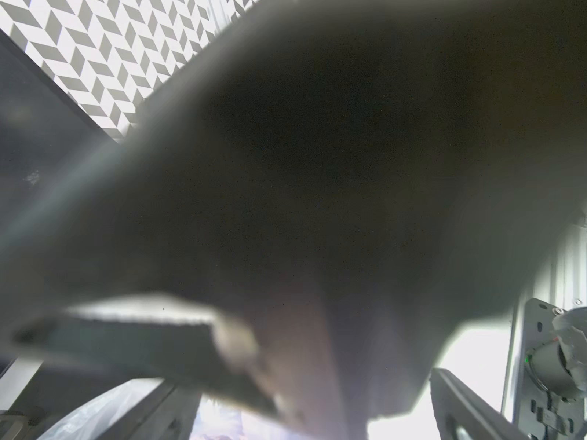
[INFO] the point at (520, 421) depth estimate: 28.9 cm
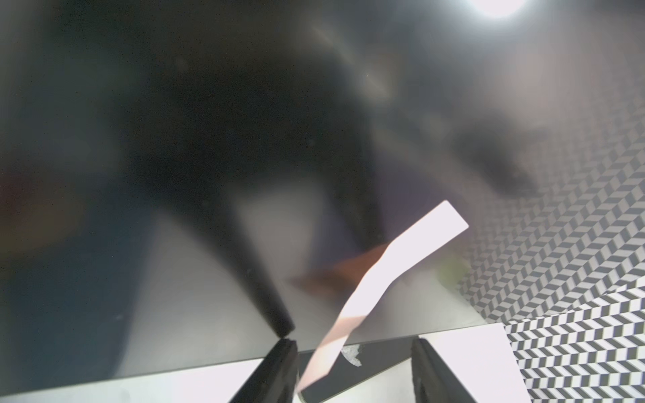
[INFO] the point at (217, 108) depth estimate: 4.3 cm
